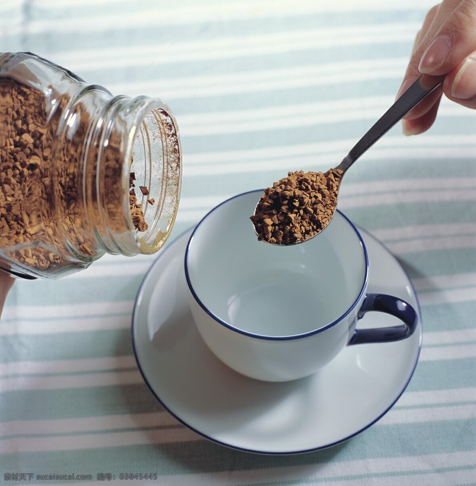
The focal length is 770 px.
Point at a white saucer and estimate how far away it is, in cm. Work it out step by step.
Pixel: (266, 401)
Endpoints: (136, 357), (408, 382)
Span in pixels = √((408 − 136)² + (382 − 357)²) = 273 px
Real span ≈ 12.3 cm
Depth = focal length × real span ÷ span in pixels = 770 × 12.3 ÷ 273 = 34.7 cm
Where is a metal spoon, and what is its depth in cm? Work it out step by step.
Pixel: (382, 128)
Endpoints: (275, 243), (432, 76)
Span in pixels = √((432 − 275)² + (243 − 76)²) = 229 px
Real span ≈ 10.8 cm
Depth = focal length × real span ÷ span in pixels = 770 × 10.8 ÷ 229 = 36.3 cm
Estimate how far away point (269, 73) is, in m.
0.497
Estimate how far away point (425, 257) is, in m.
0.406
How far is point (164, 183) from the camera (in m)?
0.356
